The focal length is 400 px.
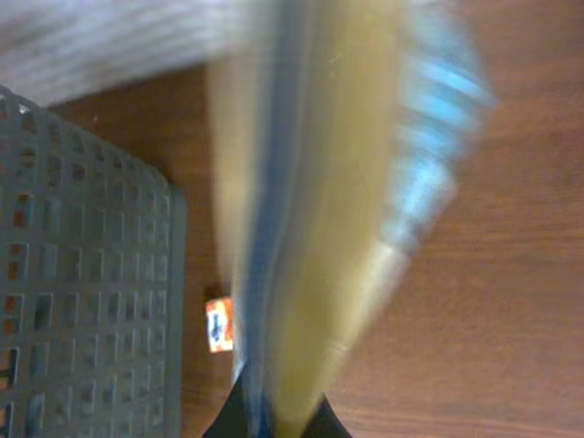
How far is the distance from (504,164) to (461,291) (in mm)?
114

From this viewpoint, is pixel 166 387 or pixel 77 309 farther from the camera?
pixel 166 387

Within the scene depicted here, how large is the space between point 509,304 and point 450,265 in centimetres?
5.3

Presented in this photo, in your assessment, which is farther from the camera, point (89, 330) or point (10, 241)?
point (89, 330)

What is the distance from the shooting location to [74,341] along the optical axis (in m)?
0.31

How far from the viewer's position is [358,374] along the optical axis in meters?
0.37

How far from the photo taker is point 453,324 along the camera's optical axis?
340 mm

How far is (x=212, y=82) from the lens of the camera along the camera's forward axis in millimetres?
496

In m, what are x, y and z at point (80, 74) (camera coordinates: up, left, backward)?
(0.217, 0.318, -0.583)

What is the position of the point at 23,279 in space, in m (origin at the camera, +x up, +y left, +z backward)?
(-0.043, 0.190, -0.272)

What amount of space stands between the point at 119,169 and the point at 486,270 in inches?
13.45

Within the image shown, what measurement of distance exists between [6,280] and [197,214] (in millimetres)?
233

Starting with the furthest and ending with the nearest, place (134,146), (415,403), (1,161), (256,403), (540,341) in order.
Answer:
(134,146) → (415,403) → (540,341) → (1,161) → (256,403)

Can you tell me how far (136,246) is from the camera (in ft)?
1.26

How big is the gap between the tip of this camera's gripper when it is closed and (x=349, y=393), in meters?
0.31

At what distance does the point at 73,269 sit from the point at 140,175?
12.6 centimetres

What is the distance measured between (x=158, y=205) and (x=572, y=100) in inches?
15.52

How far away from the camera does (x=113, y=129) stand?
0.57m

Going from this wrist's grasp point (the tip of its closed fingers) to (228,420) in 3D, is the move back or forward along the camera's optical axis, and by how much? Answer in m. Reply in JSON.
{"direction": "back", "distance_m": 0.036}

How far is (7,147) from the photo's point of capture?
10.59 inches

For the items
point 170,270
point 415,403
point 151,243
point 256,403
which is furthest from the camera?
point 170,270

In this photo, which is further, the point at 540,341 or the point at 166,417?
the point at 166,417

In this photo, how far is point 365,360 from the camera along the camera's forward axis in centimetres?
36.6

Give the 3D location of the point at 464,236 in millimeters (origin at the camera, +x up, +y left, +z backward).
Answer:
(-15, -149, -346)

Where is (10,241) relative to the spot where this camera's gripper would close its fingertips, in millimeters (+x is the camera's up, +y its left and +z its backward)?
(18, 191, -170)

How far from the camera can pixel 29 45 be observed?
547mm

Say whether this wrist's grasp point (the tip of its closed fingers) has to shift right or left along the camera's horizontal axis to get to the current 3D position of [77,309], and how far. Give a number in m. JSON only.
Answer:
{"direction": "left", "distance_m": 0.170}
